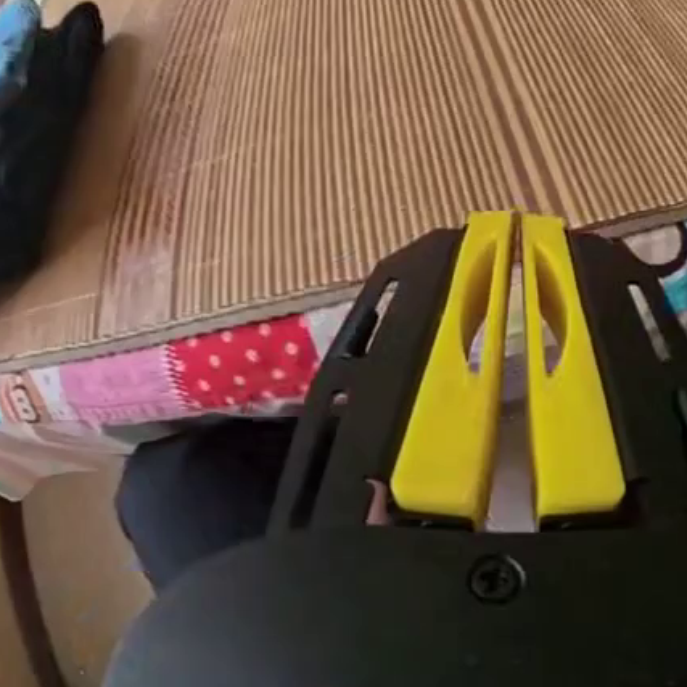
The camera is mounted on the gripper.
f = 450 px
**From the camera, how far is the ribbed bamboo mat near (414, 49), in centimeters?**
39.7

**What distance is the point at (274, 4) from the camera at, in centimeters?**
48.5

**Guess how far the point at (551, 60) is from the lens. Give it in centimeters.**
34.8

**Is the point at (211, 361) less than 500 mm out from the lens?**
yes

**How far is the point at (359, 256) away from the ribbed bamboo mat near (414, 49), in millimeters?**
237

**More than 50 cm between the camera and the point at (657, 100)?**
no

